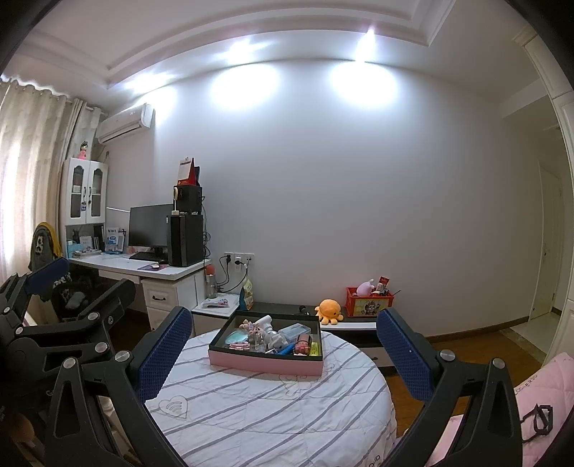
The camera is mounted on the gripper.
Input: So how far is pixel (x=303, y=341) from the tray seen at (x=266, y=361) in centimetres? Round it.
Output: Roughly 13 cm.
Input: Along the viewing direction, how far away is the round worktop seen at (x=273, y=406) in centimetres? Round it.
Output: Roughly 36 cm.
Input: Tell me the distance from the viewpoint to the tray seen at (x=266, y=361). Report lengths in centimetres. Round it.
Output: Roughly 47 cm.
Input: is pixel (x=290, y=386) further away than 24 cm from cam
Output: Yes.
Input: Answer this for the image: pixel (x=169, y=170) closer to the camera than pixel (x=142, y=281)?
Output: No.
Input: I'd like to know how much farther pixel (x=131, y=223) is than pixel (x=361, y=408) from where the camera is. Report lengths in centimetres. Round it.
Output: Roughly 135 cm.
